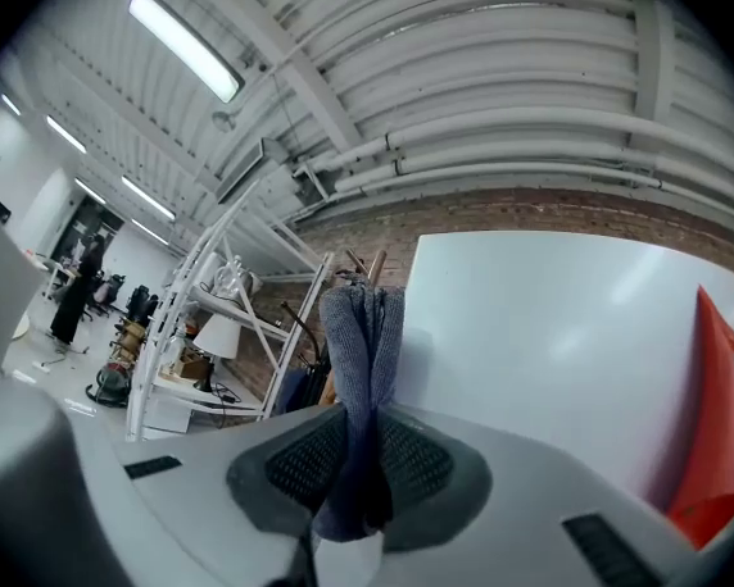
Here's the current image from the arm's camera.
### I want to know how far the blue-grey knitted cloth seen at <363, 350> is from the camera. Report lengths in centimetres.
10.4 cm

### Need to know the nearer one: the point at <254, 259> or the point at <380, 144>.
The point at <380, 144>

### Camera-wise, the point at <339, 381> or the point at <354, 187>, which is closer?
The point at <339, 381>

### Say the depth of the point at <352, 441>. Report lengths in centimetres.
9.0 cm

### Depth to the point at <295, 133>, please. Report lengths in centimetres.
134.6 cm

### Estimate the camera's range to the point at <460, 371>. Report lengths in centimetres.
10.7 cm

